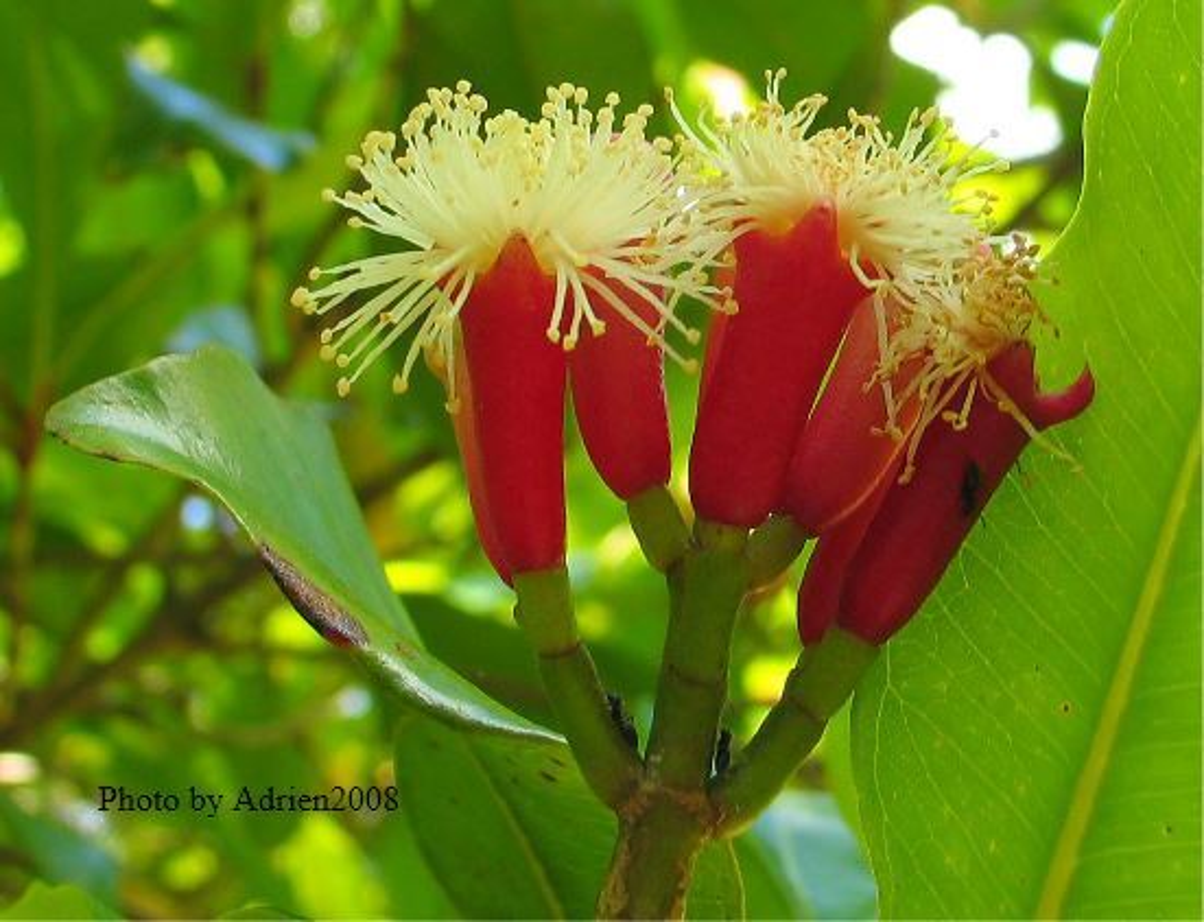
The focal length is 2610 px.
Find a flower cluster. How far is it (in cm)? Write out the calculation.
Location: (792, 333)
Edges: (333, 195), (1067, 418)
Span in pixels = √((1067 − 333)² + (418 − 195)²) = 767 px
True span ≈ 3.3 cm
Depth = focal length × true span ÷ span in pixels = 2610 × 3.3 ÷ 767 = 11.2 cm
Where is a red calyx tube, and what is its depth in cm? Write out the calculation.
Location: (518, 409)
Edges: (510, 243), (527, 571)
Span in pixels = √((527 − 510)² + (571 − 243)²) = 328 px
True span ≈ 1.4 cm
Depth = focal length × true span ÷ span in pixels = 2610 × 1.4 ÷ 328 = 11.1 cm
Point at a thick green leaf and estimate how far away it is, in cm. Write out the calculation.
Location: (274, 505)
Edges: (121, 374), (545, 733)
Span in pixels = √((545 − 121)² + (733 − 374)²) = 556 px
True span ≈ 2.4 cm
Depth = focal length × true span ÷ span in pixels = 2610 × 2.4 ÷ 556 = 11.3 cm
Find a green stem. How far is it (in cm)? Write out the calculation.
Location: (698, 658)
Edges: (674, 787), (719, 525)
Span in pixels = √((719 − 674)² + (787 − 525)²) = 266 px
True span ≈ 1.1 cm
Depth = focal length × true span ÷ span in pixels = 2610 × 1.1 ÷ 266 = 10.8 cm
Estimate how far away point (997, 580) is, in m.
0.11
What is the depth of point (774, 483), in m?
0.11
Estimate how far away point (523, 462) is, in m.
0.11
